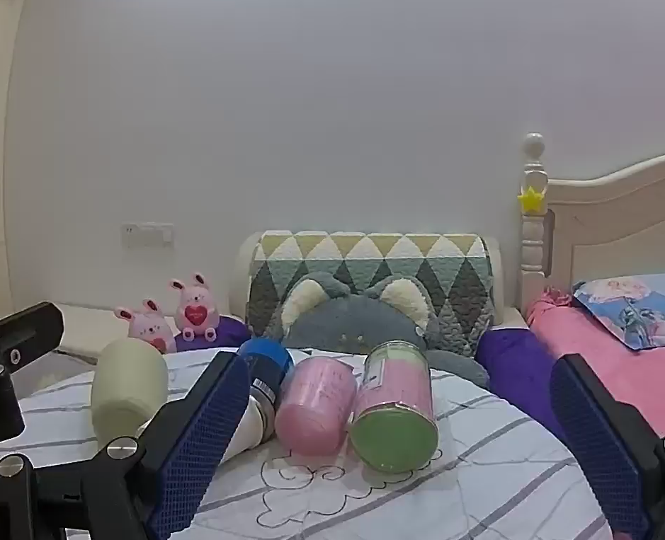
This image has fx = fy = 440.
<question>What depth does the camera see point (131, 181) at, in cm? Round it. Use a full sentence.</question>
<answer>In this image, the depth of point (131, 181) is roughly 145 cm.</answer>
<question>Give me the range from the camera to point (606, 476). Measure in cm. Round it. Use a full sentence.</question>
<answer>The camera sees point (606, 476) at a depth of 7 cm.</answer>
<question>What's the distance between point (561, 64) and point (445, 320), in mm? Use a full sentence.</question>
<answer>A straight line from point (561, 64) to point (445, 320) would be 862 mm long.</answer>
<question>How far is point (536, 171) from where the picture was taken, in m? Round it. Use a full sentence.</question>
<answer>The depth of point (536, 171) is 1.14 m.</answer>
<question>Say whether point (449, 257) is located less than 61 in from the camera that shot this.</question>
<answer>Yes.</answer>
